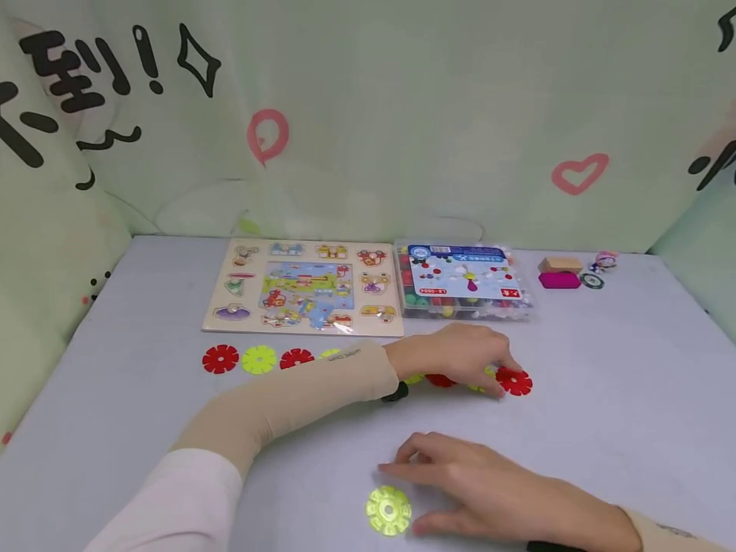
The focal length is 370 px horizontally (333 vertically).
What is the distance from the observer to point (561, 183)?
63.9 centimetres

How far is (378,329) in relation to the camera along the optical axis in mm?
567

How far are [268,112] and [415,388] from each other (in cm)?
47.7

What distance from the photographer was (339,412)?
0.456 metres

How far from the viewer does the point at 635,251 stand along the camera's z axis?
2.502ft

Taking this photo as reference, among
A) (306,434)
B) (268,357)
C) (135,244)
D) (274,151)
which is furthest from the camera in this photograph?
(135,244)

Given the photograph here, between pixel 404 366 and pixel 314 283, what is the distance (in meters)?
0.262

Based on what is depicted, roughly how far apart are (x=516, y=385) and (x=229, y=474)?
1.273ft

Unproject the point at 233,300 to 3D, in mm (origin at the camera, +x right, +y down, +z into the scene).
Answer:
(-212, 42, 571)

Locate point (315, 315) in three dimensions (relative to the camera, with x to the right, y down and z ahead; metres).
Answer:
(-0.081, 0.067, 0.569)

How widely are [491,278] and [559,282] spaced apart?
0.479ft

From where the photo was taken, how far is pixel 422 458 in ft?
1.404

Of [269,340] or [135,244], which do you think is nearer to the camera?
[269,340]

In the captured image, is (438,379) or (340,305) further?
(340,305)

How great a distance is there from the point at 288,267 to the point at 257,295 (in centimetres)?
8.2

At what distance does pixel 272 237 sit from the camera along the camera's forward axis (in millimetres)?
685

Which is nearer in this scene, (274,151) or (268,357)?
(268,357)

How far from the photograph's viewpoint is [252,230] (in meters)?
0.675

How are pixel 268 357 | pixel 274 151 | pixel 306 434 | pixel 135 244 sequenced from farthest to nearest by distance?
pixel 135 244, pixel 274 151, pixel 268 357, pixel 306 434

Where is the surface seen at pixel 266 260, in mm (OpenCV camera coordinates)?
(-178, -31, 641)

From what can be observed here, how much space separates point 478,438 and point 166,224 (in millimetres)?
626

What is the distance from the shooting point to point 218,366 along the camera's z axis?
0.497 meters

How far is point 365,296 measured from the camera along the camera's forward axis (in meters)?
0.608
